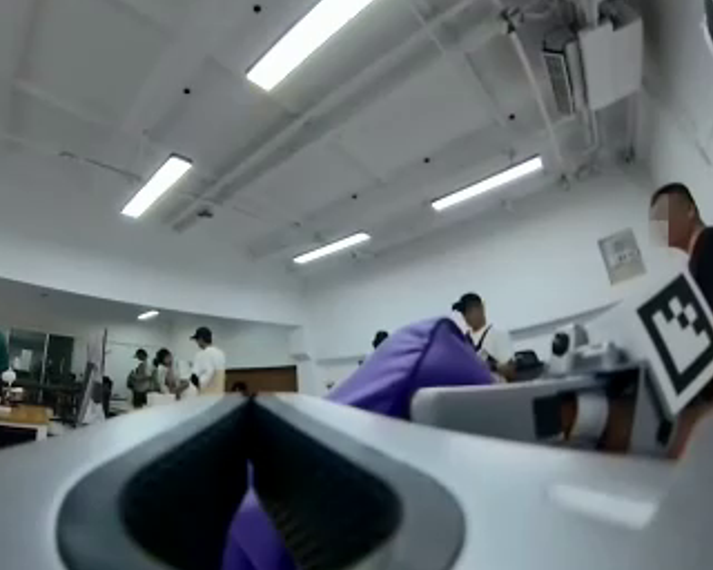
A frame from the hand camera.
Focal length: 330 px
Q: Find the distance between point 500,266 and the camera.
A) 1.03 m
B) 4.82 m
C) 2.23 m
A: B
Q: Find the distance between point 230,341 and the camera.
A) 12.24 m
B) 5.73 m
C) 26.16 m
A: B
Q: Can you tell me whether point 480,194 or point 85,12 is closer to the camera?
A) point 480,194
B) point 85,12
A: B
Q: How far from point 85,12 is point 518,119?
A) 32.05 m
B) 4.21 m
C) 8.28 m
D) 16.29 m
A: B
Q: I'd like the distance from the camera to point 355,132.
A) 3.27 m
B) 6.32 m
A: A
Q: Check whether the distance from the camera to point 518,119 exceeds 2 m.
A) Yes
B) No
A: A
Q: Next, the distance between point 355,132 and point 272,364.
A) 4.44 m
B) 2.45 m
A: A
